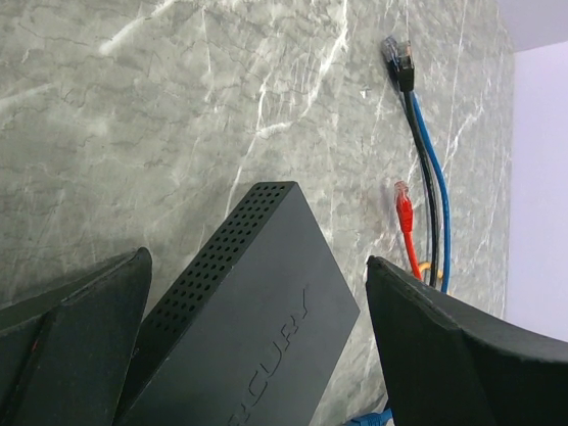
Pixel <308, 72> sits 23.7 cm from the camera.
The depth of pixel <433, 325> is 8.7 cm.
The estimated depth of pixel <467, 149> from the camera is 51.2 cm.
